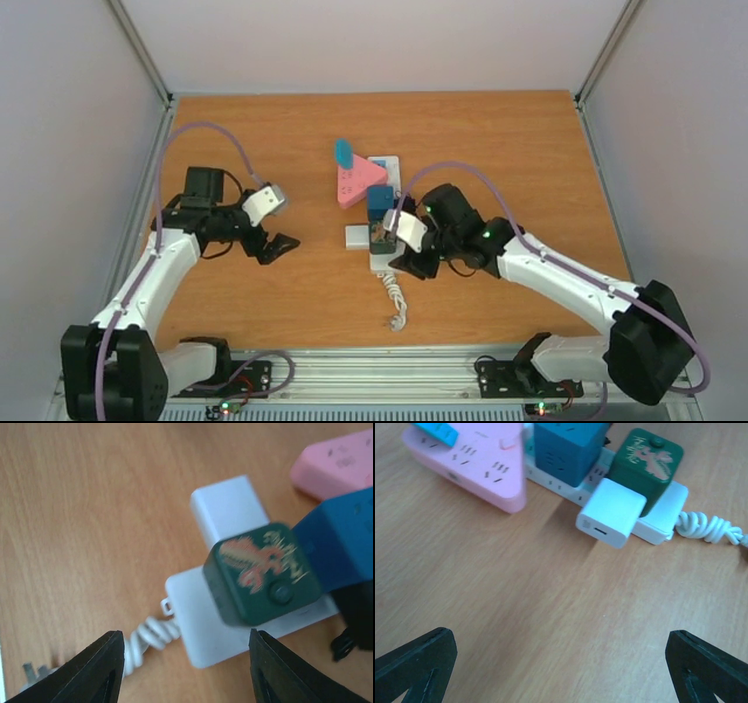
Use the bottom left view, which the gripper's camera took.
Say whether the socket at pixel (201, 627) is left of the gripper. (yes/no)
No.

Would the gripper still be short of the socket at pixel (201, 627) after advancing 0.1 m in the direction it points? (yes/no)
No.

